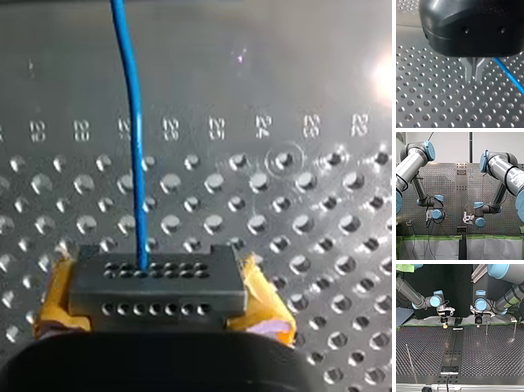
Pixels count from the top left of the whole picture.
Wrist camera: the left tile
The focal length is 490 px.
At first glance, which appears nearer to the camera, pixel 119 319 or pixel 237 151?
pixel 119 319

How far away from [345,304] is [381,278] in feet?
0.067

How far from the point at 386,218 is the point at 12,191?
0.171 metres

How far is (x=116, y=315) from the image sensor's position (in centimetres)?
11.0

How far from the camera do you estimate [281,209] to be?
0.229 metres

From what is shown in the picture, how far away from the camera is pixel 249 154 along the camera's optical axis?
22.2 cm

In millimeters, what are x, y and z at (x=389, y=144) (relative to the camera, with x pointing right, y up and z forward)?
(82, 22, 222)

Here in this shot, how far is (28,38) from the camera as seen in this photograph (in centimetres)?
20.6

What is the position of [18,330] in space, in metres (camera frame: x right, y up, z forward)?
(-0.091, -0.070, 0.245)

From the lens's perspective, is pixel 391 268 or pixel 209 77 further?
pixel 391 268

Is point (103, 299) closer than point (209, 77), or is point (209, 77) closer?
point (103, 299)

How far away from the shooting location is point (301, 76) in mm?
213

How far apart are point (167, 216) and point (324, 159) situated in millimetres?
74

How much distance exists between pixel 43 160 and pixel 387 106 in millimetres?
151

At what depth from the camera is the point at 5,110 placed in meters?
0.214

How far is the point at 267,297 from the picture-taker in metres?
0.119

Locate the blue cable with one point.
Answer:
[136,124]

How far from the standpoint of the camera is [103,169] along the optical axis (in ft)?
0.729
